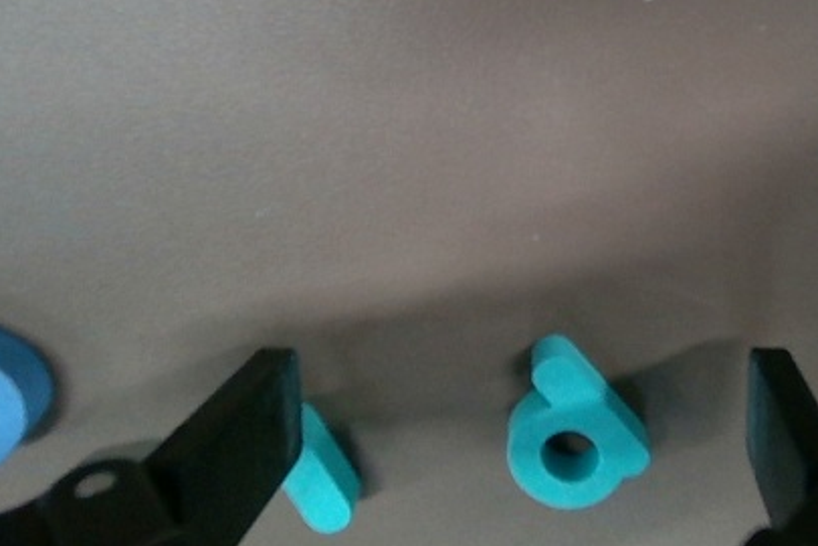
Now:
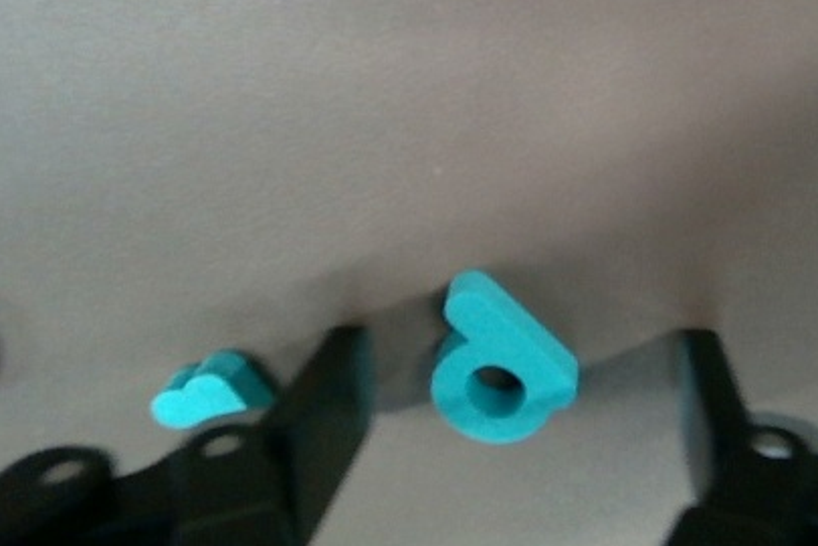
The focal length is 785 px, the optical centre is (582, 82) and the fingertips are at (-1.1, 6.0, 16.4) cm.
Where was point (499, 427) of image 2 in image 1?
[574, 492]
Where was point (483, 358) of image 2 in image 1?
[562, 424]
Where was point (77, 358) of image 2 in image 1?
[146, 398]
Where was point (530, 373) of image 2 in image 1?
[605, 438]
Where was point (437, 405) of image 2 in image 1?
[512, 471]
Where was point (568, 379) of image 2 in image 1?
[641, 446]
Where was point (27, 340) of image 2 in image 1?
[92, 375]
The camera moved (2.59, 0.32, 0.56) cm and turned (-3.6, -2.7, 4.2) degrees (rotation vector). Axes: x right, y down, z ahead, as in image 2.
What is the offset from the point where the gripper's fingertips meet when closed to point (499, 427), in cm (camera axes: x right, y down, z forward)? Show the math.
In image 1: (574, 492)
Lens distortion: small
Without the rotation = (574, 492) rotated by (3.6, 2.7, -4.2) degrees = (638, 430)
Disparity in x = 638 - 499 = 139 px
Pixels from centre = 638 - 582 = 56 px
Depth = (focal length · move right - pixels from centre · move ahead) / disparity = (785 · 2.59 - 56 · 0.56) / 139 = (2033.15 - 31.36) / 139 = 2001.79 / 139 = 14.4 cm
Right of the camera = (x - centre x) · depth / focal length = (499 - 582) · 14.4 / 785 = -1.5 cm
Down from the camera = (y - centre y) · depth / focal length = (427 - 82) · 14.4 / 785 = 6.3 cm
Offset = (right, down, depth) - fingertips = (-1.5, 6.3, 14.4) - (-1.1, 6.0, 16.4) = (-0.4, 0.3, -2.0) cm
Between the fingers? yes
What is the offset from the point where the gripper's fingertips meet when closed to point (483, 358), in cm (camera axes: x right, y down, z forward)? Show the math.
In image 1: (562, 424)
Lens distortion: small
Without the rotation = (562, 424) rotated by (3.6, 2.7, -4.2) degrees = (622, 366)
Disparity in x = 622 - 483 = 139 px
Pixels from centre = 622 - 582 = 40 px
Depth = (focal length · move right - pixels from centre · move ahead) / disparity = (785 · 2.59 - 40 · 0.56) / 139 = (2033.15 - 22.4) / 139 = 2010.75 / 139 = 14.5 cm
Right of the camera = (x - centre x) · depth / focal length = (483 - 582) · 14.5 / 785 = -1.8 cm
Down from the camera = (y - centre y) · depth / focal length = (358 - 82) · 14.5 / 785 = 5.1 cm
Offset = (right, down, depth) - fingertips = (-1.8, 5.1, 14.5) - (-1.1, 6.0, 16.4) = (-0.7, -0.9, -1.9) cm
Between the fingers? maybe
